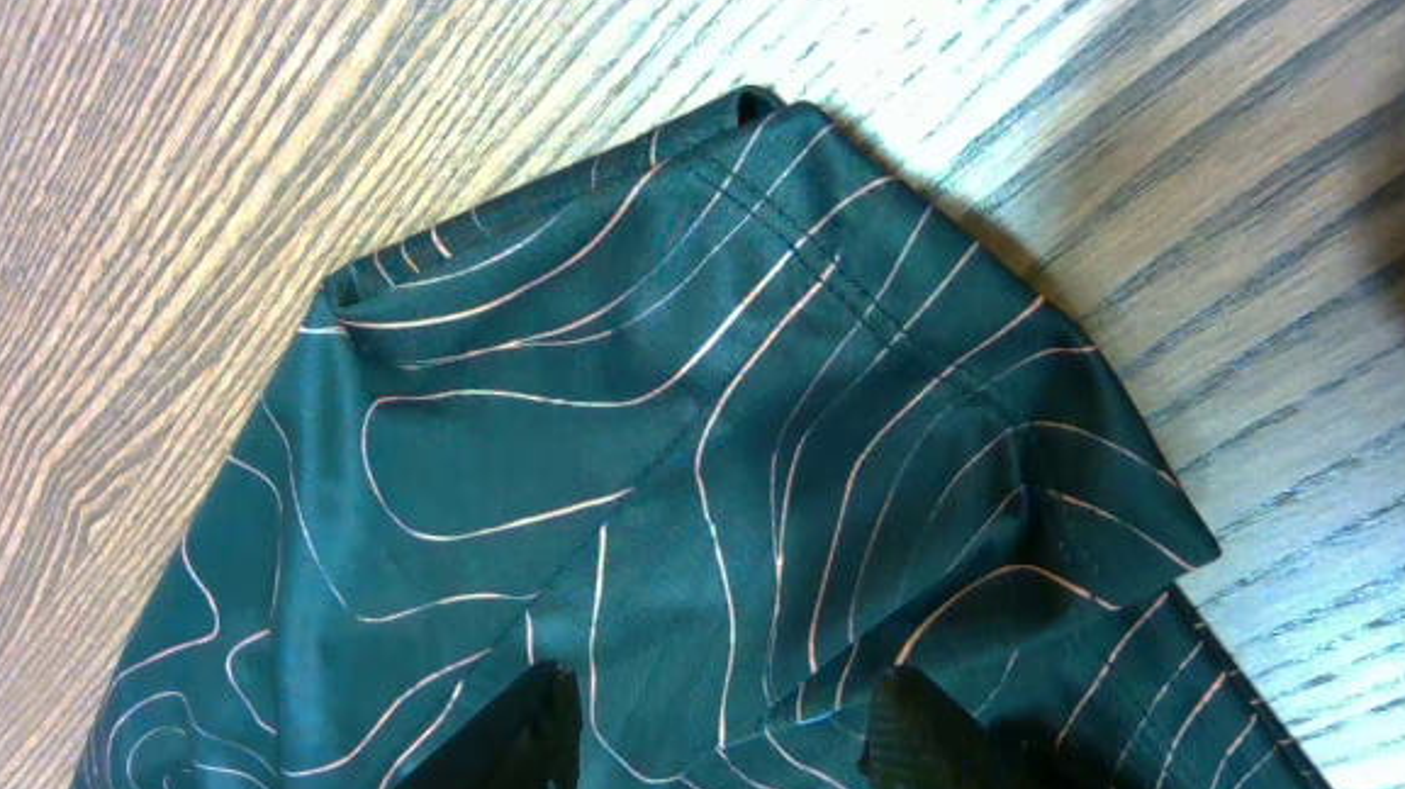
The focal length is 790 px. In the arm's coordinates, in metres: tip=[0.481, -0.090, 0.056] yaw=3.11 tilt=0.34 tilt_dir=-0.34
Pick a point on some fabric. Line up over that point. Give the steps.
Fabric: at (687, 439)
Spot straight below the gripper: (820, 510)
Error right in the image ≈ -0.026 m
Error up in the image ≈ 0.010 m
Image right, in the arm's axes = (cos(yaw), sin(yaw)) = (cos(3.11), sin(3.11)) = (-1.000, 0.032)
Image up, in the arm's axes = (-sin(yaw), cos(yaw)) = (-0.032, -1.000)
Move = error right × image right + error up × image up = -0.026 × (-1.000, 0.032) + 0.010 × (-0.032, -1.000) = (0.026, -0.011) m
Target = tip + move = (0.481, -0.090) + (0.026, -0.011) = (0.507, -0.101) m
Length of the move = √(0.026² + (-0.011)²) = 0.028 m
Lined up to begin with (within 0.02 m)? 0.028 ≥ 0.02, so no
